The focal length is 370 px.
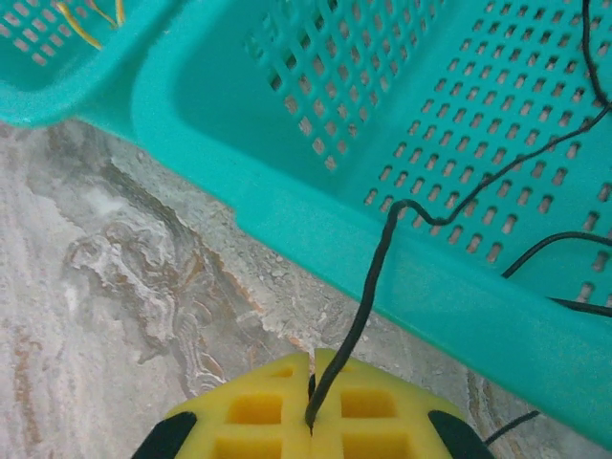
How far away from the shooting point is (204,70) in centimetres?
11.7

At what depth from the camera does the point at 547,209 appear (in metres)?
0.165

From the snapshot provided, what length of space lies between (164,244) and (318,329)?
10.6 cm

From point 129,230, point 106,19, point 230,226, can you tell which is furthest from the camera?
point 106,19

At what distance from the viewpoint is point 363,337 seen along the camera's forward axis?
168 millimetres

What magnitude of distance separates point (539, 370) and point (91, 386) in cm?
21.4

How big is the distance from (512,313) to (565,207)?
0.126m

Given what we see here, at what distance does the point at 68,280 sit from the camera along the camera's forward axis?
0.752ft

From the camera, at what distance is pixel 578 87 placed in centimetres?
17.9

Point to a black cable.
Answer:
[375,277]

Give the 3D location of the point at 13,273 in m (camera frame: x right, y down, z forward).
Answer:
(-0.194, 0.029, 0.245)

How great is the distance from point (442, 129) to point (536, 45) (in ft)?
0.226

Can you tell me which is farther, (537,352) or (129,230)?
(129,230)

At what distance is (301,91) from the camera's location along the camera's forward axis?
0.493 feet

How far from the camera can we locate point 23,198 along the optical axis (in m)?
0.271

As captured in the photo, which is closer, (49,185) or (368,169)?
(368,169)

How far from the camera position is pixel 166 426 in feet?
0.197

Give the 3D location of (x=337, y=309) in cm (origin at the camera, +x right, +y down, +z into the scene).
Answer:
(1.4, 3.7, 17.6)
